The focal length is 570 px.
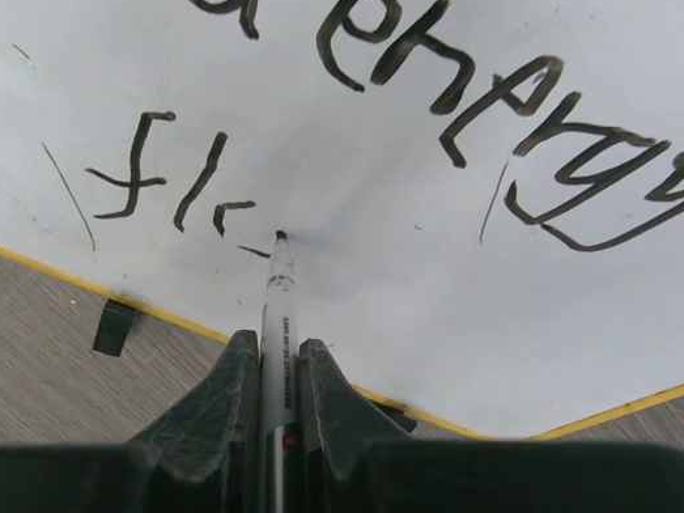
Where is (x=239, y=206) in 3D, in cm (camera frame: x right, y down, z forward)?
(-3.4, -1.6, 18.4)

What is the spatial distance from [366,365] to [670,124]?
15.7 cm

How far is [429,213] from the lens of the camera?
17.4 cm

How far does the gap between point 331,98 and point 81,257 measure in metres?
0.14

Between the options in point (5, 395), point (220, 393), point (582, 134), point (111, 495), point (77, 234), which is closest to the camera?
point (111, 495)

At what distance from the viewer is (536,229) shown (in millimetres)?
171

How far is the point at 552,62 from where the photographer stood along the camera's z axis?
13.1 centimetres

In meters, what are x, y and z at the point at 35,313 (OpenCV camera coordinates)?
(-0.148, 0.027, 0.259)

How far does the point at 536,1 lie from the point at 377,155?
5.4cm

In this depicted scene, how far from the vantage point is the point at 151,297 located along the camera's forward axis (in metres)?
0.24

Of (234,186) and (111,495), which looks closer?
(111,495)

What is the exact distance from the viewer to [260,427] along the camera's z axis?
0.362ft

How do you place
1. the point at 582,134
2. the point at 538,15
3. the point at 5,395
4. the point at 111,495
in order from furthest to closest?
the point at 5,395
the point at 582,134
the point at 538,15
the point at 111,495

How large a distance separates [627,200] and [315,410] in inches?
4.34

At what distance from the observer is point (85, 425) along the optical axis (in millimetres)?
271

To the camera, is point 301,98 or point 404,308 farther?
point 404,308

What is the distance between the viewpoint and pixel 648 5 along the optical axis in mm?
118

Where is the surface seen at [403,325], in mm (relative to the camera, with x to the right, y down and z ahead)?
(24, 27, 225)

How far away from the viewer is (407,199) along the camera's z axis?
0.560ft

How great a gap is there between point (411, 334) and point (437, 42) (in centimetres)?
12.6

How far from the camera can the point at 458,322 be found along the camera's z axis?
8.51 inches

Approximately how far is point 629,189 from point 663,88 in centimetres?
3.1

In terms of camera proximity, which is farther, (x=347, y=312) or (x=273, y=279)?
(x=347, y=312)
